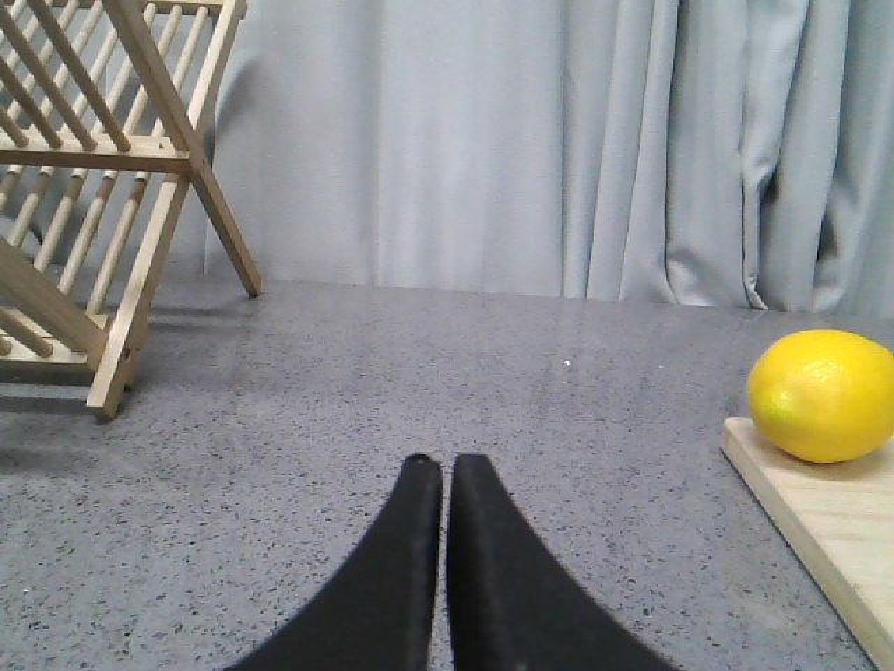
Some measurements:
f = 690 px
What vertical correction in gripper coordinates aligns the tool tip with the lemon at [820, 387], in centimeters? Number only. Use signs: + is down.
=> 7.7
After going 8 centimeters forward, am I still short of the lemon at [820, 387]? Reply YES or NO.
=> YES
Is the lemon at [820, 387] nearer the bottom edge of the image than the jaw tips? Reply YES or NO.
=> NO
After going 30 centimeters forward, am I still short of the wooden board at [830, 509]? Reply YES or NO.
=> NO
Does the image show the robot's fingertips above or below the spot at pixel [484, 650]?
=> above
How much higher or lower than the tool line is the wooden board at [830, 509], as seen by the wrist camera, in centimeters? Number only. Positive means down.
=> 12.1
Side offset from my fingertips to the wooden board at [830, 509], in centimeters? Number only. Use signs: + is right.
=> 17.3
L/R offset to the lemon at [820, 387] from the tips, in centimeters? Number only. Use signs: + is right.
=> 17.7
